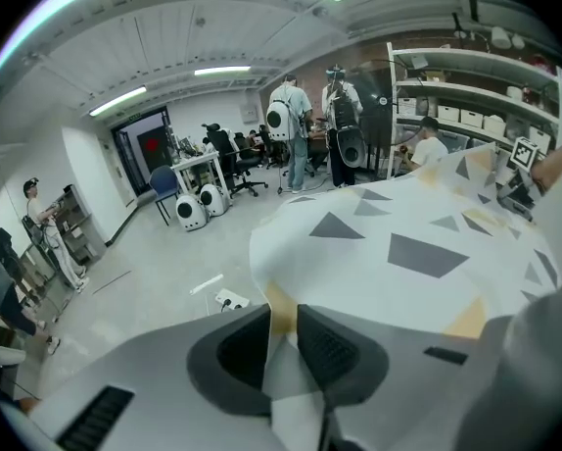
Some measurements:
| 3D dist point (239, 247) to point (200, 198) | 1.0 m. |
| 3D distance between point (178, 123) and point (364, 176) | 5.0 m. |
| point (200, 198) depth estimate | 1.7 m. |
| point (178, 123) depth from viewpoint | 3.3 m. |
